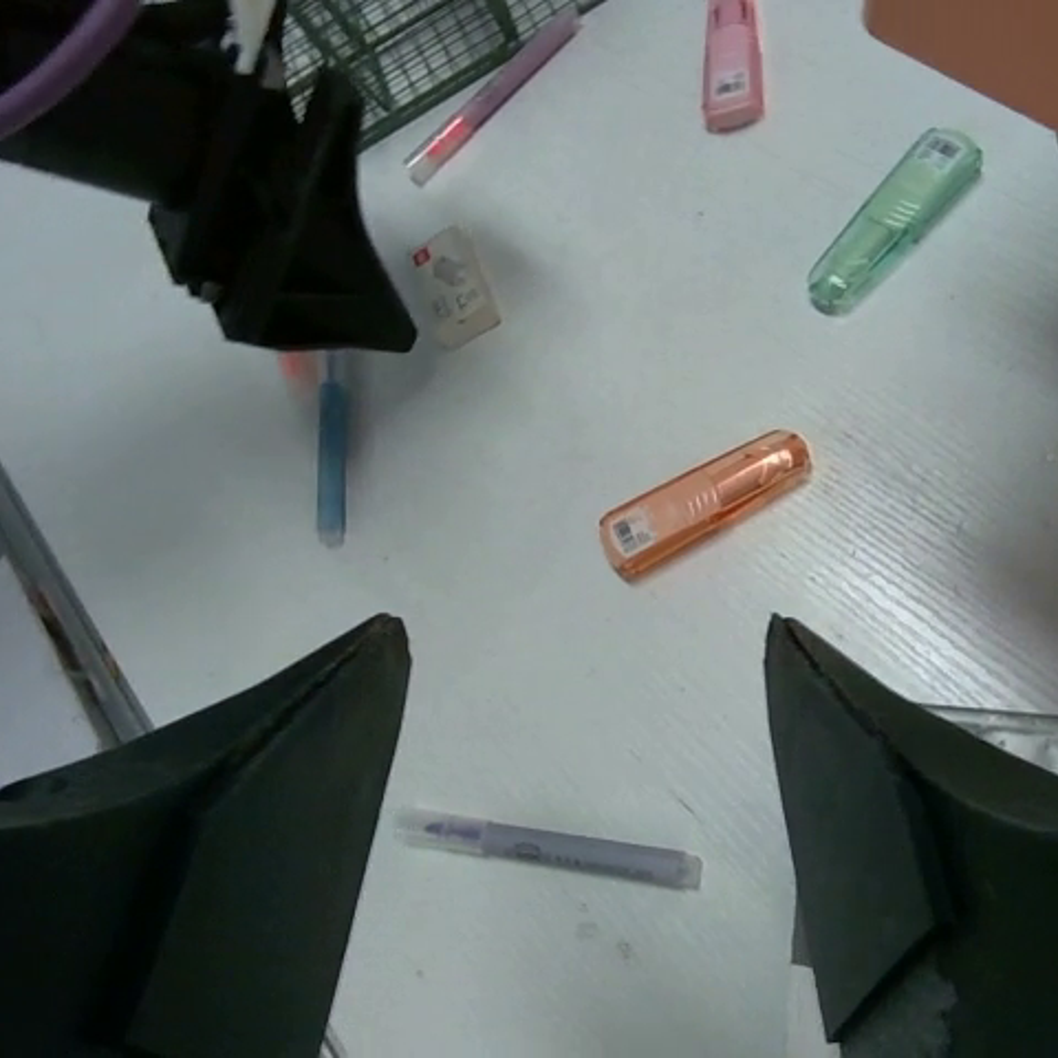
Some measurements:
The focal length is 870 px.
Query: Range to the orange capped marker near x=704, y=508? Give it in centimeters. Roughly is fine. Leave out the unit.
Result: 32
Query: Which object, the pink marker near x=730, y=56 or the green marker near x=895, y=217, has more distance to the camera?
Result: pink marker
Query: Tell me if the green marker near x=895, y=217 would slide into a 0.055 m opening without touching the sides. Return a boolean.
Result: True
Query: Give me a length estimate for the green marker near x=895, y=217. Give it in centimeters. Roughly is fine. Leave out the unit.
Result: 9
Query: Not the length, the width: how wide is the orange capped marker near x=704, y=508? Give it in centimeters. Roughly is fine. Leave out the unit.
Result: 3
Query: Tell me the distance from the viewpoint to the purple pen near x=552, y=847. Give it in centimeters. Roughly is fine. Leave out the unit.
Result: 31
